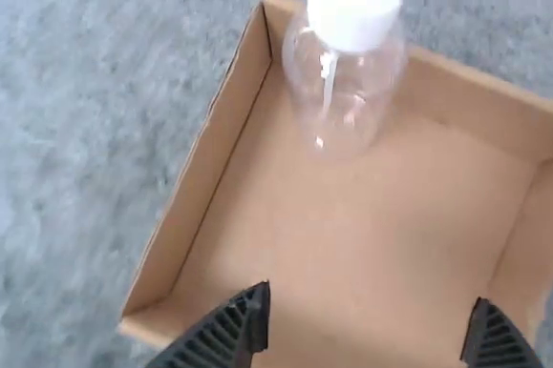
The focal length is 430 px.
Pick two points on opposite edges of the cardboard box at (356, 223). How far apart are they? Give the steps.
True span ≈ 16.7 cm
Edges: (192, 151), (543, 305)
Apparent span = sqrt((543 - 192)^2 + (305 - 151)^2) = 383 px
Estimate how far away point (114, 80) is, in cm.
24.4
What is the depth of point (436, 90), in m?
0.204
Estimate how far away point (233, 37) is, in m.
0.246
